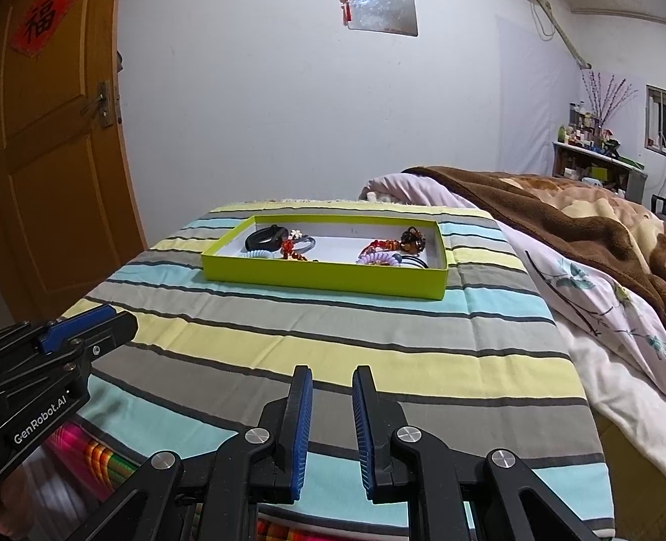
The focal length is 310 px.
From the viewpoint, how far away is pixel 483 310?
0.907ft

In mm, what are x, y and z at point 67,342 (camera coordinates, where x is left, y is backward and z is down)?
(136, -111, 33)

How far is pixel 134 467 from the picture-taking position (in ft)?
0.447

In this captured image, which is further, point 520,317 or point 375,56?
point 375,56

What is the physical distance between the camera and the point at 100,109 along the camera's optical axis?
0.760 meters

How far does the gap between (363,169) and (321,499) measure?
5.109 feet

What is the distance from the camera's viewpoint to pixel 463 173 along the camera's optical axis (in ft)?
2.661

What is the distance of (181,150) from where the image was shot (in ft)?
4.099

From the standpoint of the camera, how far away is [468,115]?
1.543 meters

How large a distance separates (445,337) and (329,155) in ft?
4.495

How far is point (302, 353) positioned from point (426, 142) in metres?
1.624

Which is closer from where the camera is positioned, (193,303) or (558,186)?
(193,303)

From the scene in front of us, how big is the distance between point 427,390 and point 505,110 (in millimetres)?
2086

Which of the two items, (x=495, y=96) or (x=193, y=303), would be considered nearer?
(x=193, y=303)

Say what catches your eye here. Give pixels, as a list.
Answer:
- red cord (375, 249)
- black band (264, 238)

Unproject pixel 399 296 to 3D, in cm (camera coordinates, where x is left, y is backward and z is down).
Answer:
(-6.8, -30.9, 2.6)

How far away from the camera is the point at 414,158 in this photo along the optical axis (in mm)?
1581

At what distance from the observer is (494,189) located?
711 mm
